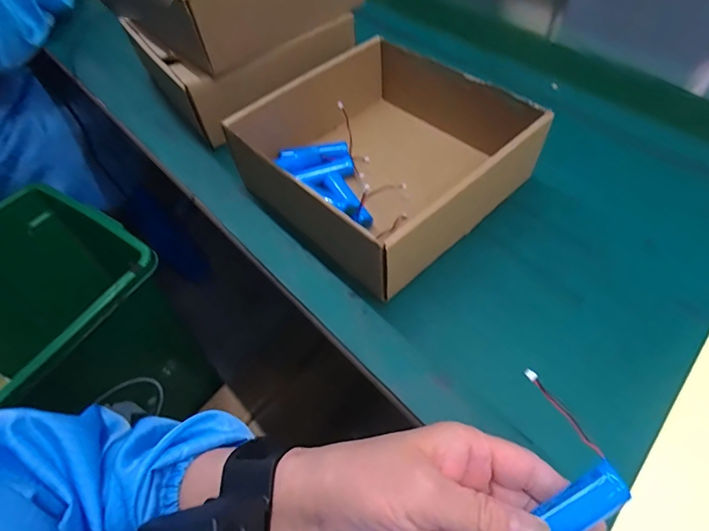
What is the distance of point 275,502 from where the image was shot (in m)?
0.21

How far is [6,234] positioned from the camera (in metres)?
0.69

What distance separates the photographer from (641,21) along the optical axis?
1467 millimetres

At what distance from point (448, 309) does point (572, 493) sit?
0.15 metres

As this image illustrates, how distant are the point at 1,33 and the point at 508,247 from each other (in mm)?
715

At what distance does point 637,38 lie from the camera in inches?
59.03

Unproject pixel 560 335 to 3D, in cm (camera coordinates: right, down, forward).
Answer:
(15.3, 5.3, 32.1)

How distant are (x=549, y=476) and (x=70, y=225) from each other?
0.84 meters

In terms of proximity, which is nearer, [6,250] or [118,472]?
[118,472]

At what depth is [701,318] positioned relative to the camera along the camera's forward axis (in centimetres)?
31.2

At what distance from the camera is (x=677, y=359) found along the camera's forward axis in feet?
0.97

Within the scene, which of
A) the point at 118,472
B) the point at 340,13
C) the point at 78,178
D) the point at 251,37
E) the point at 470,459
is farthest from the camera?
the point at 78,178

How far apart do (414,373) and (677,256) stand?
9.46 inches

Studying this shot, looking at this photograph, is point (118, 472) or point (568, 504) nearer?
point (568, 504)

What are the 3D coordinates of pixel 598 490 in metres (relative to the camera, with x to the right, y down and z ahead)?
(0.114, 0.105, 0.201)

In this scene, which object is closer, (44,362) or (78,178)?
(44,362)

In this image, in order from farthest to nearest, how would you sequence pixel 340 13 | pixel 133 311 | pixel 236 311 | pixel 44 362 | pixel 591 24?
pixel 591 24 → pixel 236 311 → pixel 133 311 → pixel 44 362 → pixel 340 13

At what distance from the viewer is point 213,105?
431 millimetres

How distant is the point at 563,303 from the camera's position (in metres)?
0.34

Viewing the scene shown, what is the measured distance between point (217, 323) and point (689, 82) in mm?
1703

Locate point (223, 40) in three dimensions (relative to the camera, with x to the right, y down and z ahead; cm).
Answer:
(-11.7, -20.1, 38.5)

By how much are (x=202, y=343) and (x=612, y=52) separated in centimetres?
168.2

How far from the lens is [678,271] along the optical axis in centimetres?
34.1
